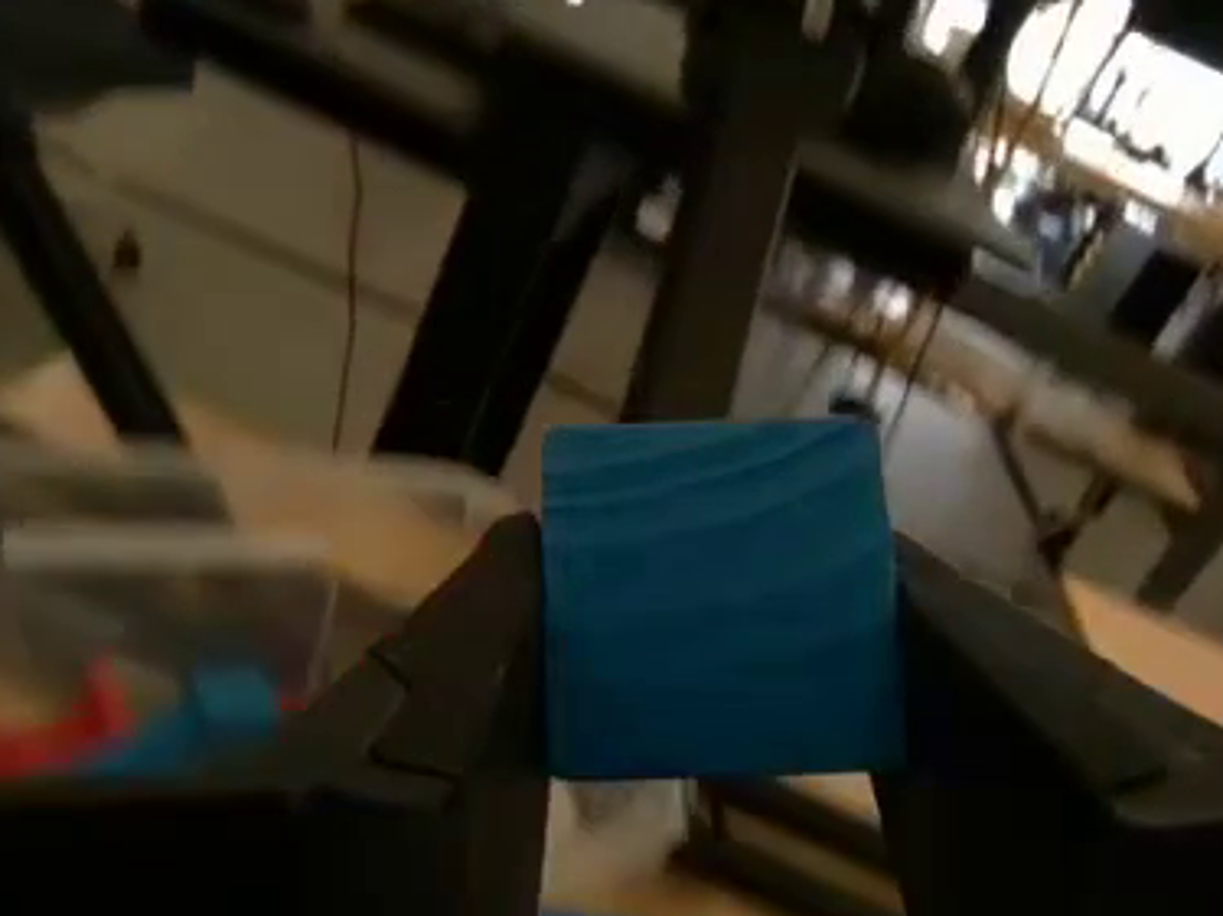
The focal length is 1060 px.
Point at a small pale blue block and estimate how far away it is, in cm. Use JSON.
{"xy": [719, 575], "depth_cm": 9.0}
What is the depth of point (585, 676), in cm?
8.8
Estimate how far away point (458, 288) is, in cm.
86.0
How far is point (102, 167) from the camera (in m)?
2.406
